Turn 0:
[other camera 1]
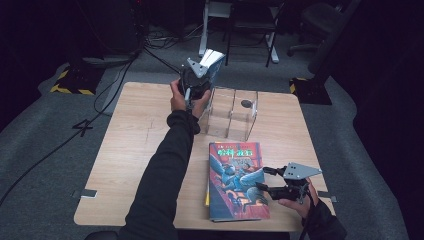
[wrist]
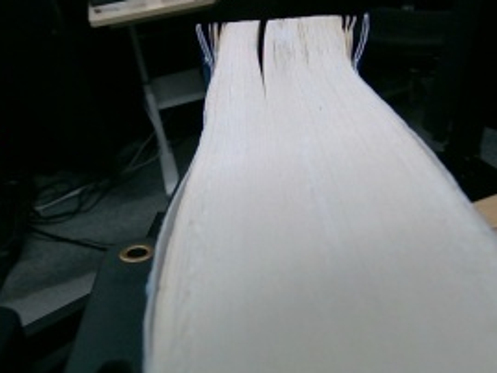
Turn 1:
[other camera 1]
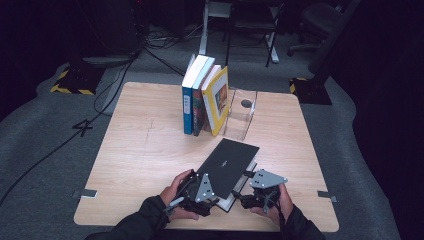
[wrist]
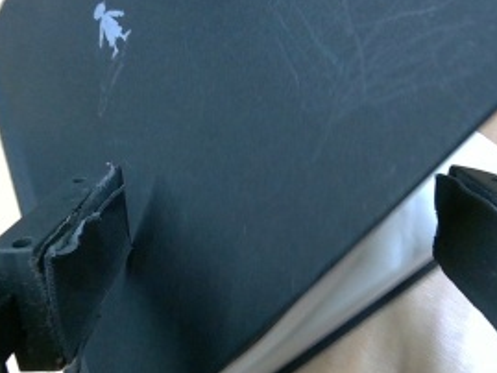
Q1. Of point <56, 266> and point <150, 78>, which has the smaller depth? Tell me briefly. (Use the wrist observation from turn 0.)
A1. Going with point <56, 266>.

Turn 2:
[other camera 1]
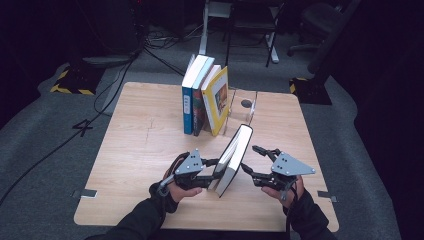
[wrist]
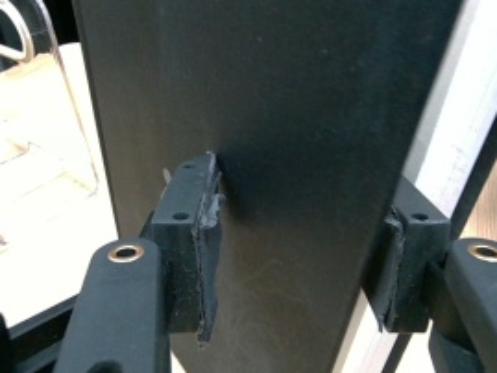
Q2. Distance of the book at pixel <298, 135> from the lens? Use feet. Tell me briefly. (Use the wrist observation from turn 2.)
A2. About 0.3 ft.

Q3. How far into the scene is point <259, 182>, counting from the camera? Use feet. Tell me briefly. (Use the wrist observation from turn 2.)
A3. That's 0.3 ft.

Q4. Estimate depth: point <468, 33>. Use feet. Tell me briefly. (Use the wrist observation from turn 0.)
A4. Depth: 4.0 ft.

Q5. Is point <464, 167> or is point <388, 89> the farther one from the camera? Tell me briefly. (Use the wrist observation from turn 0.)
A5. Probably point <388, 89>.

